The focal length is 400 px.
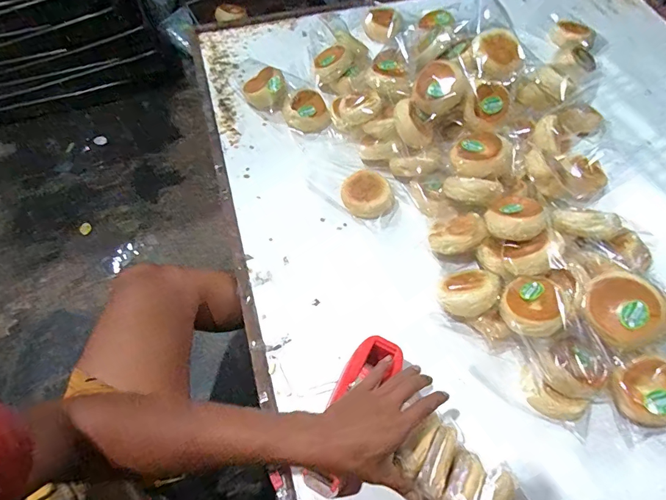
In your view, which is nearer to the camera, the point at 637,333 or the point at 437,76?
the point at 637,333

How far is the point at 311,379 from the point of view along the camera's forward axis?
0.602m

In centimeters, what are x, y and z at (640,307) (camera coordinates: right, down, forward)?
(39.5, 7.3, 51.3)

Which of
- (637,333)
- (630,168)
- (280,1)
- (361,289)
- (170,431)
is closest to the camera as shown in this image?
(170,431)

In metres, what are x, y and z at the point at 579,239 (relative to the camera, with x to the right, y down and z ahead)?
(0.372, -0.015, 0.603)

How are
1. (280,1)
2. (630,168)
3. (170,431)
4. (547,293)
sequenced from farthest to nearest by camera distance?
(280,1), (630,168), (547,293), (170,431)

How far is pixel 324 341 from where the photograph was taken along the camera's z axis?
2.076 feet

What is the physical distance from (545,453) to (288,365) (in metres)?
0.374

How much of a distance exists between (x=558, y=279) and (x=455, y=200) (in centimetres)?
19.9

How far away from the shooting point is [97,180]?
117.6 centimetres

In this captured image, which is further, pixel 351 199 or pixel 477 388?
pixel 351 199

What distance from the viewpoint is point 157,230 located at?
41.96 inches

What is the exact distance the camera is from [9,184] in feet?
3.638

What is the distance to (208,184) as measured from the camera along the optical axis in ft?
3.750

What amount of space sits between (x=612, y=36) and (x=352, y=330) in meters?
1.028

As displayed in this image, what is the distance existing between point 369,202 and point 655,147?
626 millimetres

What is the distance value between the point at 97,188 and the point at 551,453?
1.270 meters

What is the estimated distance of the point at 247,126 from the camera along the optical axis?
834 mm

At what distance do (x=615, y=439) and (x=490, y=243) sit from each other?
0.318 m

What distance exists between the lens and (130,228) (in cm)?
108.3

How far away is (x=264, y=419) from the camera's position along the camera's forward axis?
16.01 inches

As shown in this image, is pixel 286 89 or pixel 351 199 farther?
pixel 286 89

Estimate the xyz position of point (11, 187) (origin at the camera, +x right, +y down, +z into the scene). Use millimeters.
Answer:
(-891, -174, 1108)
